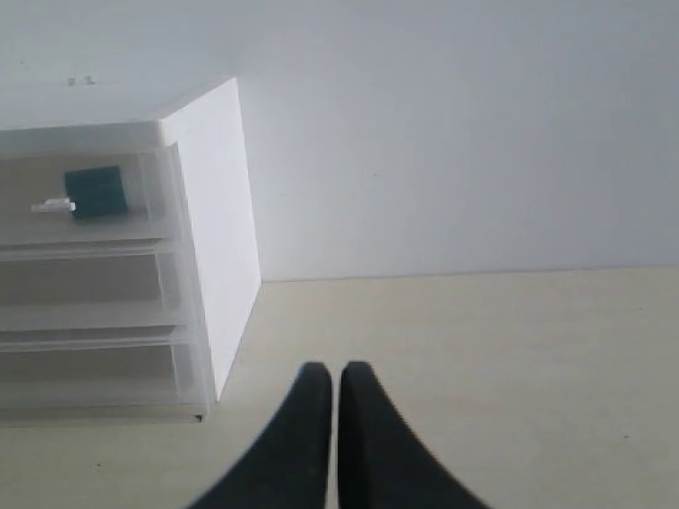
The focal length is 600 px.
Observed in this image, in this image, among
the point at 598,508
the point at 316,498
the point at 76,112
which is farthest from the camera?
the point at 76,112

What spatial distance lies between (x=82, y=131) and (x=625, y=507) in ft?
1.37

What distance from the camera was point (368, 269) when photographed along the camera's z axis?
28.05 inches

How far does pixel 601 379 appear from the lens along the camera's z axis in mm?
502

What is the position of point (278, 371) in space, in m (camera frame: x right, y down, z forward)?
(-0.055, 0.105, 0.550)

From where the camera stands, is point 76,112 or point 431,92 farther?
point 431,92

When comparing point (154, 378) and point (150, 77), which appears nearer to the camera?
point (154, 378)

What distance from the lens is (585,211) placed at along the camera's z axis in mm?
674

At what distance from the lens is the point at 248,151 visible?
2.159ft

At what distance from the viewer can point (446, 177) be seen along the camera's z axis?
66.2 centimetres

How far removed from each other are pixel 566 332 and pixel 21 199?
479 millimetres

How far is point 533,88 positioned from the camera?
0.62 meters

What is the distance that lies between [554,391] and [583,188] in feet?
0.88

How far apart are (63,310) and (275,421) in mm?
446

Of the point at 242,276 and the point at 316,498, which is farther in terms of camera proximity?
the point at 242,276

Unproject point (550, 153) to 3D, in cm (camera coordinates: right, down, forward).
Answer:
(22.6, -10.8, 64.8)

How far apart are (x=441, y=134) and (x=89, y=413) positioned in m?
0.43

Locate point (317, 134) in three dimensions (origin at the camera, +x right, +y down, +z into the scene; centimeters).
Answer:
(-2.4, -12.9, 64.7)

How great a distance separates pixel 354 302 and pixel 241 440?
0.24 meters

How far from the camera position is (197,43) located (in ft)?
2.01

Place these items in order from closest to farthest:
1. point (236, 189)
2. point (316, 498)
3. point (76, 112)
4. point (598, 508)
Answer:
point (316, 498)
point (598, 508)
point (76, 112)
point (236, 189)

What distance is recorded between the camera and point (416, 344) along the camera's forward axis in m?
0.57

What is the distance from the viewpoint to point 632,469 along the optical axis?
1.334 feet
